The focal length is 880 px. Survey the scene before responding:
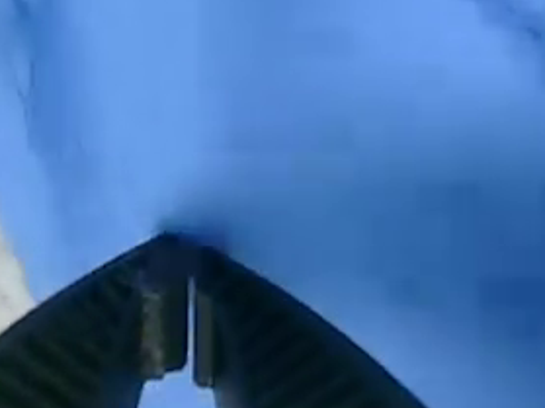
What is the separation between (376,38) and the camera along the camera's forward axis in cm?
12.1

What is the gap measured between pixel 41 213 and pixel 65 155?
0.01 meters

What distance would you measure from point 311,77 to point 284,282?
34 millimetres

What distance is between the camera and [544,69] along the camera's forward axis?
122 millimetres

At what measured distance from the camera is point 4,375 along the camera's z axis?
0.10 meters

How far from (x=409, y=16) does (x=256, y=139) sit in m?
0.03

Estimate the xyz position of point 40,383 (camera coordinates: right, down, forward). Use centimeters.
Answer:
(-2.6, 2.0, 10.2)

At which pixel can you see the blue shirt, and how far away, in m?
(424,43), 0.121 m

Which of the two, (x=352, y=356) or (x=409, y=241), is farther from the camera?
(x=409, y=241)

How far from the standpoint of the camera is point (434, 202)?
12.9 cm

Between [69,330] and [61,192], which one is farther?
[61,192]

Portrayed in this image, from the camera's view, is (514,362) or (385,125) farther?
(514,362)

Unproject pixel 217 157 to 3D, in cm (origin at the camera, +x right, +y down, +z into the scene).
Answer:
(-0.8, -0.7, 13.3)

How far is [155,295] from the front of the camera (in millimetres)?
120

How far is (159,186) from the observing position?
13.6cm

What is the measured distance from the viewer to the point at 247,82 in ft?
0.41

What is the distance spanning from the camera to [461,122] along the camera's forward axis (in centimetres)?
12.5

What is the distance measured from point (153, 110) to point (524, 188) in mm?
56
